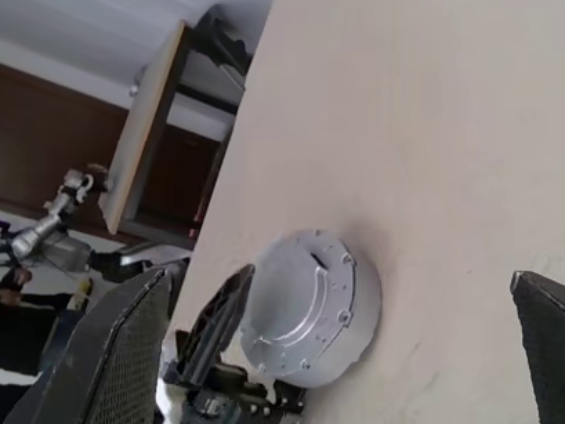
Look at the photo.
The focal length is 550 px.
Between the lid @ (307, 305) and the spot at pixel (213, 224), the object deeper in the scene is the spot at pixel (213, 224).
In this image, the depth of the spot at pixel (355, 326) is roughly 28.6 centimetres.
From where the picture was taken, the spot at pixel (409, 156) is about 31.5 centimetres away.
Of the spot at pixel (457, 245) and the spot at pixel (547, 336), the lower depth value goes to the spot at pixel (547, 336).
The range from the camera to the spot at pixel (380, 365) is 28.1 centimetres.
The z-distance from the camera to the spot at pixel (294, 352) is 29.5 centimetres.
